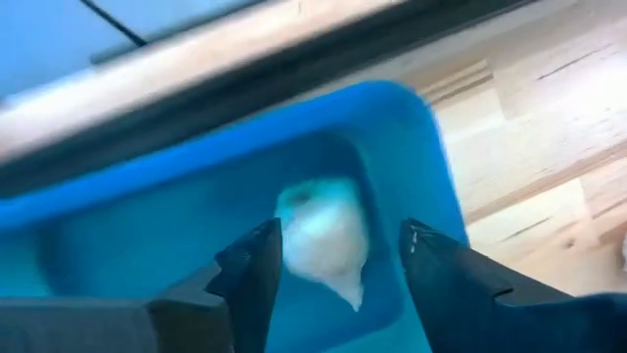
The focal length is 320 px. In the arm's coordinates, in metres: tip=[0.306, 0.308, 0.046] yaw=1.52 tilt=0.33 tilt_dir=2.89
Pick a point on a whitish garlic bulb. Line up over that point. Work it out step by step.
Whitish garlic bulb: at (323, 246)
Spot straight below the gripper: (333, 220)
Gap right in the picture: about -0.005 m
Gap up in the picture: about -0.011 m
Picture right, in the arm's axes = (cos(yaw), sin(yaw)) = (cos(1.52), sin(1.52)) = (0.051, 0.999)
Picture up, in the arm's axes = (-sin(yaw), cos(yaw)) = (-0.999, 0.051)
Move = gap right * picture right + gap up * picture up = -0.005 * (0.051, 0.999) + (-0.011) * (-0.999, 0.051) = (0.011, -0.006) m
Goal = tip + move = (0.306, 0.308) + (0.011, -0.006) = (0.317, 0.302) m
Distance to move = sqrt(0.011^2 + (-0.006)^2) = 0.013 m
Lined up already (within 0.02 m)? 0.013 < 0.02, so yes
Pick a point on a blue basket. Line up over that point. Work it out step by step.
Blue basket: at (110, 234)
Spot straight below the gripper: (333, 220)
Gap right in the picture: about -0.106 m
Gap up in the picture: about -0.007 m
Picture right, in the arm's axes = (cos(yaw), sin(yaw)) = (cos(1.52), sin(1.52)) = (0.051, 0.999)
Picture up, in the arm's axes = (-sin(yaw), cos(yaw)) = (-0.999, 0.051)
Move = gap right * picture right + gap up * picture up = -0.106 * (0.051, 0.999) + (-0.007) * (-0.999, 0.051) = (0.002, -0.106) m
Goal = tip + move = (0.306, 0.308) + (0.002, -0.106) = (0.308, 0.202) m
Distance to move = sqrt(0.002^2 + (-0.106)^2) = 0.106 m
Lined up already (within 0.02 m)? 0.106 >= 0.02, so no
